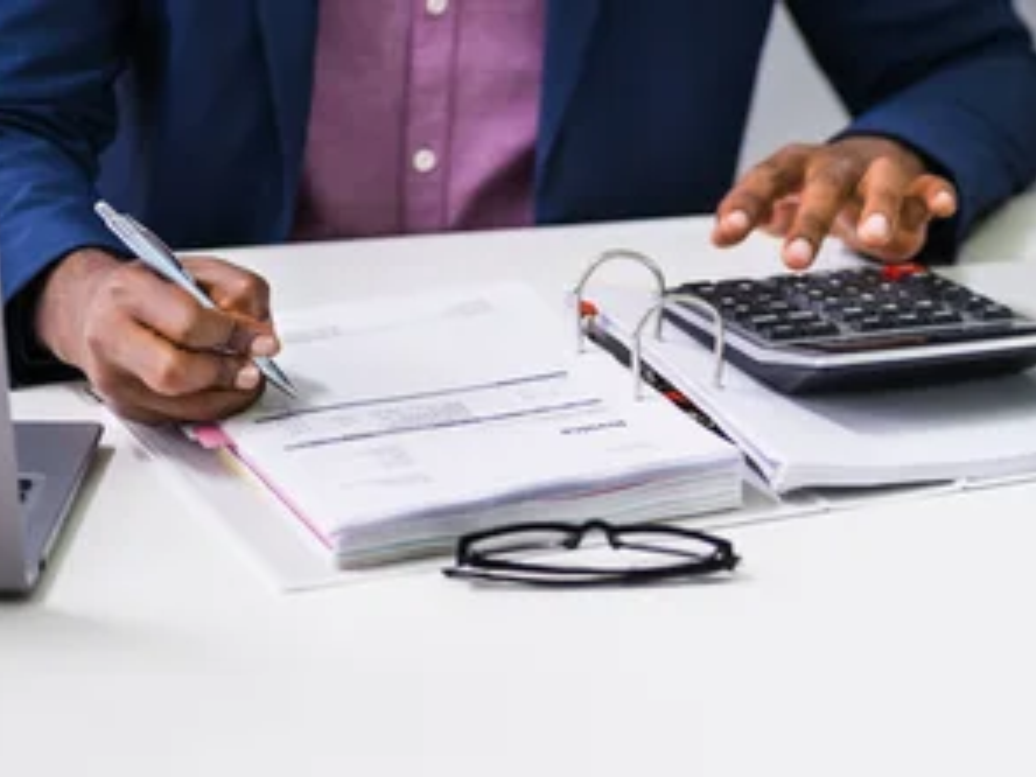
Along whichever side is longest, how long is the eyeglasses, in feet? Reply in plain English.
I'd put the eyeglasses at 0.4 ft.
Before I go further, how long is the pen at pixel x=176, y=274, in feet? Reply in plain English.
Maybe 0.4 ft.
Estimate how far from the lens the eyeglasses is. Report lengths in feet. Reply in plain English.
I'd estimate 5.5 ft.
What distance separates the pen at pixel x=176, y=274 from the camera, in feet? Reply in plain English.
I'd estimate 6.0 ft.
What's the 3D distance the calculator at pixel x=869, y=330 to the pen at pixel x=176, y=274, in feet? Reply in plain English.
About 1.1 ft.
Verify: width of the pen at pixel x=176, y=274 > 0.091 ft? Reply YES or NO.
NO.
